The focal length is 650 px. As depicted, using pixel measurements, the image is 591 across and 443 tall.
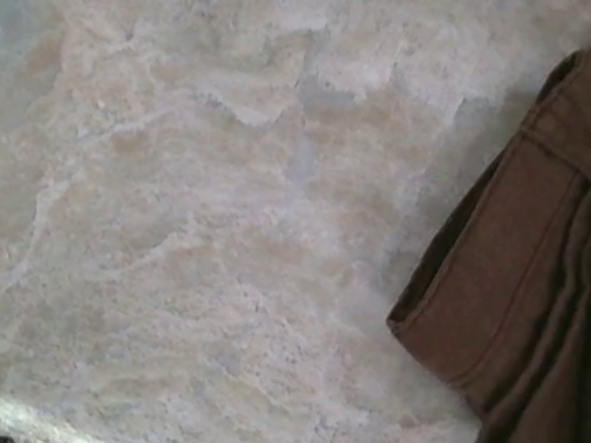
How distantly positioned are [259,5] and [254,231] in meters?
0.097

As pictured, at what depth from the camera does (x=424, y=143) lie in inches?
11.40

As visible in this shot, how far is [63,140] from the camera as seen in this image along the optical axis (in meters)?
0.269

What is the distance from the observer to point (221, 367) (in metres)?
0.271

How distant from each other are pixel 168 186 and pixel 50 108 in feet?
0.184

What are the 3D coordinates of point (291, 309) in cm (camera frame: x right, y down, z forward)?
(-0.2, 3.8, 27.6)

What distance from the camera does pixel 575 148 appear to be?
0.270 meters

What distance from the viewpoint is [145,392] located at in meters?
0.266

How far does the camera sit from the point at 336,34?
287 mm

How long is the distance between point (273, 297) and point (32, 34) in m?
0.145

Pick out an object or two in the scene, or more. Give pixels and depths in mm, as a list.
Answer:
- waistband (513, 238): 253 mm

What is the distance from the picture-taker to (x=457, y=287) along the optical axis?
0.241 m

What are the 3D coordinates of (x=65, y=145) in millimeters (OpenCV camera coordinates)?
(-93, -31, 269)

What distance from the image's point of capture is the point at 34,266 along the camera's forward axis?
0.264 metres

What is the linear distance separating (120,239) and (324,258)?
8.5cm
